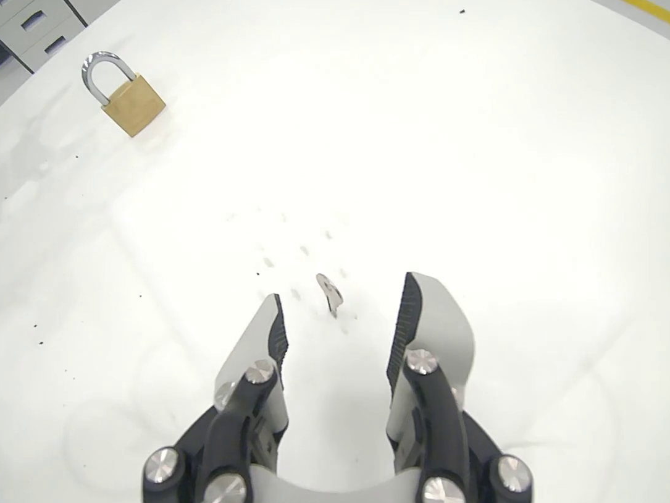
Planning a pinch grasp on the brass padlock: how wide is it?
1.6 inches

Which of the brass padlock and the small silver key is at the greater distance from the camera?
the brass padlock

